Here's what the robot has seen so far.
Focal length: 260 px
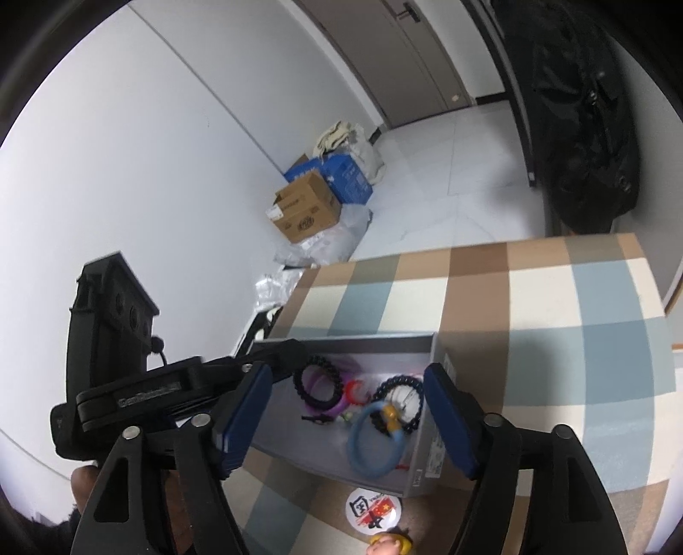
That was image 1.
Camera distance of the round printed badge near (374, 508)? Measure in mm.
140
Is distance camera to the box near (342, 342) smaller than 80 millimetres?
No
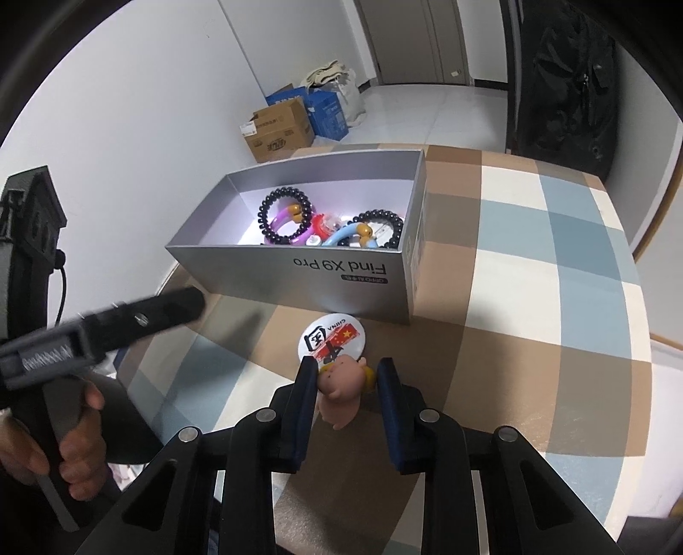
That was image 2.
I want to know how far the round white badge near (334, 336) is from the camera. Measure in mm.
153
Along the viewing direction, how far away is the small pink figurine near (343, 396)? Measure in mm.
111
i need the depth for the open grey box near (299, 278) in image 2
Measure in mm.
143
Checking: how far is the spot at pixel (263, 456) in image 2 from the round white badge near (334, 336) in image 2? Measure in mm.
95
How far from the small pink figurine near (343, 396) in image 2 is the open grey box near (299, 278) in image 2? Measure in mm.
68
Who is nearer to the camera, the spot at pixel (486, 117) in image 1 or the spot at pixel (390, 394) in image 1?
spot at pixel (390, 394) in image 1
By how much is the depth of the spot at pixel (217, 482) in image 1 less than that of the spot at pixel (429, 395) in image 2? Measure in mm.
74
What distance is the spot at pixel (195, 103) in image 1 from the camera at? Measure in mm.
803
